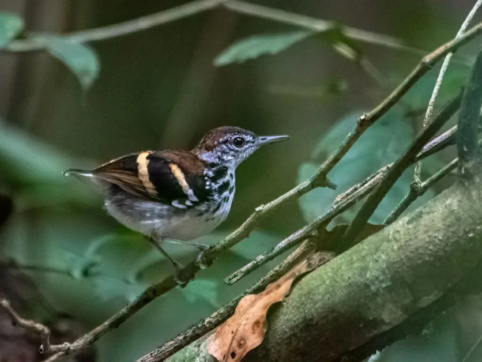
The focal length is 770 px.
Query: Where along the depth axis is the small bird at (x=177, y=185), counting from the camera? Measure in centimeters.
Result: 33.3 centimetres
Query: Where along the depth axis is the spot at (x=11, y=164), counting from the camera? Measure in centimeters.
Result: 43.6 centimetres
Query: Where along the depth axis is the green leaf at (x=285, y=42), counting from the camera? Measure in centimeters.
Result: 38.2 centimetres
Query: Where along the depth axis is the spot at (x=437, y=295), counting from the camera? Measure in centimeters.
Result: 22.8 centimetres
Query: Where along the depth axis is the spot at (x=402, y=265), counting from the camera? Measure in centimeters.
Result: 22.9 centimetres
Query: Where along the depth axis is the spot at (x=407, y=115), counting from the camera? Measure in centimeters.
Result: 35.3 centimetres
